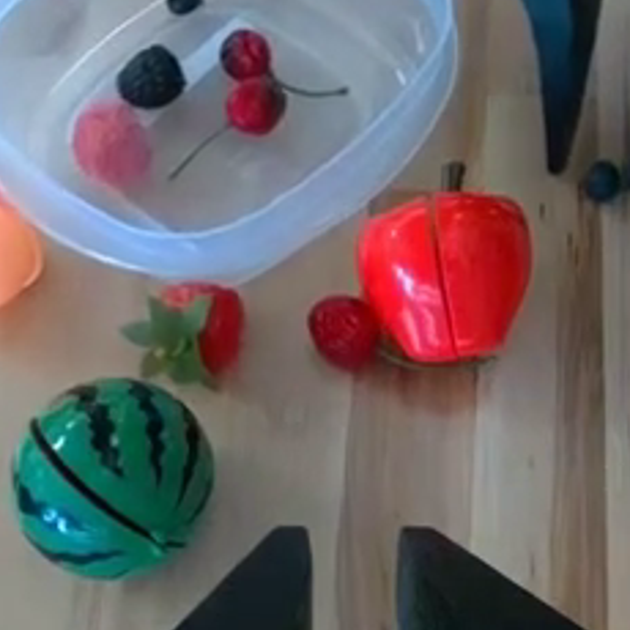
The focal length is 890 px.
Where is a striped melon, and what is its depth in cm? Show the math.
Location: (113, 477)
Edge pixels: (14, 502), (211, 453)
Apparent span = sqrt((211 - 14)^2 + (502 - 453)^2) = 203 px
Physical span: about 6.0 cm
Distance from the camera = focal length * physical span / apparent span = 890 * 6.0 / 203 = 26.3 cm
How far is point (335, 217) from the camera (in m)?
0.339
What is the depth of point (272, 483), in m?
0.305
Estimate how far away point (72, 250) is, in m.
0.348
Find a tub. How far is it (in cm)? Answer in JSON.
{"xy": [204, 83], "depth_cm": 37.1}
